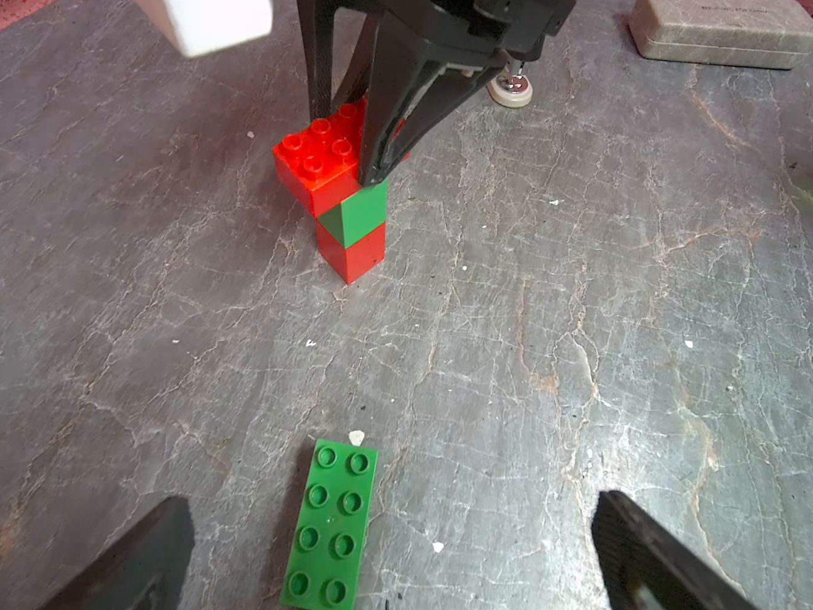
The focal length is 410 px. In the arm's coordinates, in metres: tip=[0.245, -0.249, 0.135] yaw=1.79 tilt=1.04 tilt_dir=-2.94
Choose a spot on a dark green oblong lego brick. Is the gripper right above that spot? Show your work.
Dark green oblong lego brick: pixel (329, 526)
Going straight down, the gripper lands at: (384, 540)
Gap right in the image ≈ -0.026 m
Gap up in the image ≈ 0.005 m
Image right, in the arm's axes = (cos(yaw), sin(yaw)) = (cos(1.79), sin(1.79)) = (-0.217, 0.976)
Image up, in the arm's axes = (-sin(yaw), cos(yaw)) = (-0.976, -0.217)
Move = gap right × image right + gap up × image up = -0.026 × (-0.217, 0.976) + 0.005 × (-0.976, -0.217) = (0.001, -0.026) m
New position = tip + move = (0.245, -0.249) + (0.001, -0.026) = (0.246, -0.275) m
Distance to move = √(0.001² + (-0.026)²) = 0.026 m
Lined up (within 0.02 m)? 0.026 ≥ 0.02, so no
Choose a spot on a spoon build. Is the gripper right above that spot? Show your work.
Spoon build: pixel (354, 234)
Going straight down, the gripper lands at: (384, 540)
Gap right in the image ≈ -0.019 m
Gap up in the image ≈ 0.139 m
Image right, in the arm's axes = (cos(yaw), sin(yaw)) = (cos(1.79), sin(1.79)) = (-0.217, 0.976)
Image up, in the arm's axes = (-sin(yaw), cos(yaw)) = (-0.976, -0.217)
Move = gap right × image right + gap up × image up = -0.019 × (-0.217, 0.976) + 0.139 × (-0.976, -0.217) = (-0.132, -0.049) m
New position = tip + move = (0.245, -0.249) + (-0.132, -0.049) = (0.113, -0.298) m
Distance to move = √((-0.132)² + (-0.049)²) = 0.141 m
Lined up (within 0.02 m)? 0.141 ≥ 0.02, so no
